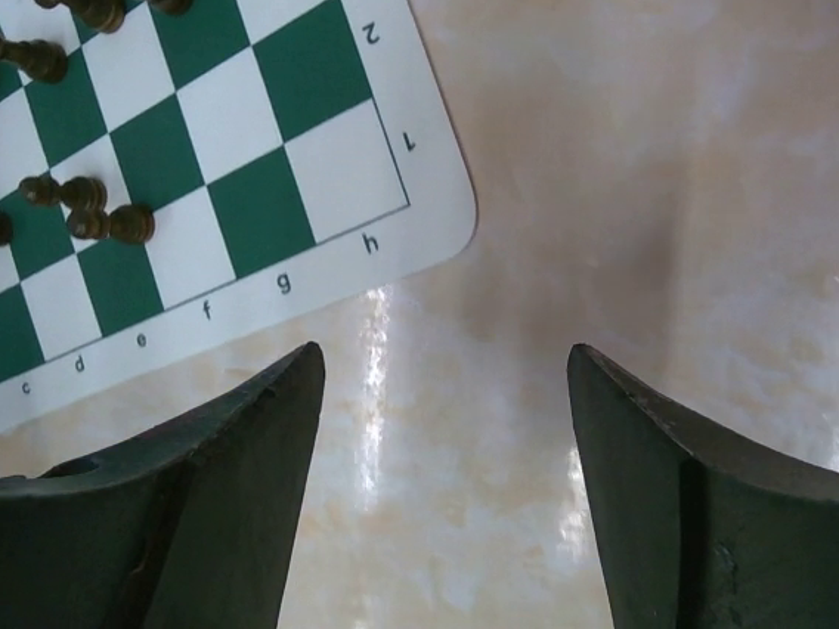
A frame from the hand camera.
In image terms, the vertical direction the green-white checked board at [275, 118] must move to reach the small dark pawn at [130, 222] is down.
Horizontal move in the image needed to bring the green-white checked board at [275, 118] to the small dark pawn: left.
